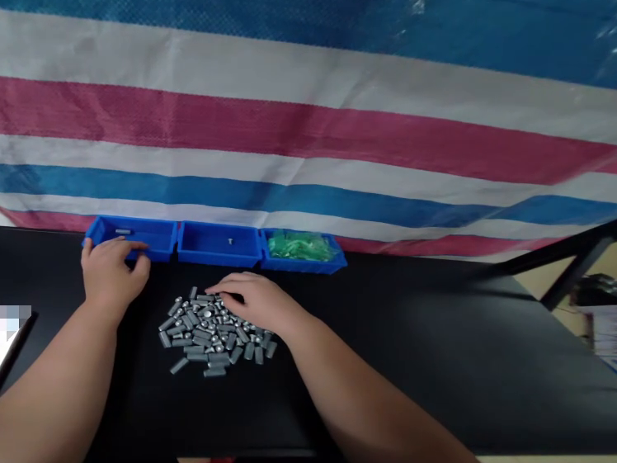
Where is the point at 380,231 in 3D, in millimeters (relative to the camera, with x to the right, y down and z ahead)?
(123, 2, 583)

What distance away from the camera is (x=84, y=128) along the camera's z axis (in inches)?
9.01

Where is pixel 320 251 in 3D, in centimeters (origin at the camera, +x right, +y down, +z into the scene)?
(1.9, 4.8, 50.3)

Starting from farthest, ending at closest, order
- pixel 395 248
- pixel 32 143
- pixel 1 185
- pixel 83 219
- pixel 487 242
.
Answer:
pixel 487 242, pixel 395 248, pixel 83 219, pixel 1 185, pixel 32 143

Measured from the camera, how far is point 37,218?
1.082 feet

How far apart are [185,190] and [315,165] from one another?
0.188m

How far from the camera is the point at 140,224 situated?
409 mm

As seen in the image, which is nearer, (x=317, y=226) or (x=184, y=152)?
(x=184, y=152)

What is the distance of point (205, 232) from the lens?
46.5 centimetres

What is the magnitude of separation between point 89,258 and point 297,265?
1.133 feet

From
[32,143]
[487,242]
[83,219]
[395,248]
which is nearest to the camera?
[32,143]

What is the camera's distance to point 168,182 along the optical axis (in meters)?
0.343

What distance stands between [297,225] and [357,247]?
0.167 metres

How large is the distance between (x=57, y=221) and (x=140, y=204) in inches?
6.89

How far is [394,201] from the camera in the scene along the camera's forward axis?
1.655 feet

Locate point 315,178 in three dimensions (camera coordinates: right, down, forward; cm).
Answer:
(0.7, -9.9, 41.1)

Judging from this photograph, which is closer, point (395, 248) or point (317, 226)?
point (317, 226)

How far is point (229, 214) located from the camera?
0.441 m

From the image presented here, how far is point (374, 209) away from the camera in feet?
1.688

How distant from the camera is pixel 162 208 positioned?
38.9 cm

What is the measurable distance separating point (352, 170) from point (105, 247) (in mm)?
372

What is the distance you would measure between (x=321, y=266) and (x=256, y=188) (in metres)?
0.217

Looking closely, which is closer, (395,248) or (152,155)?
(152,155)
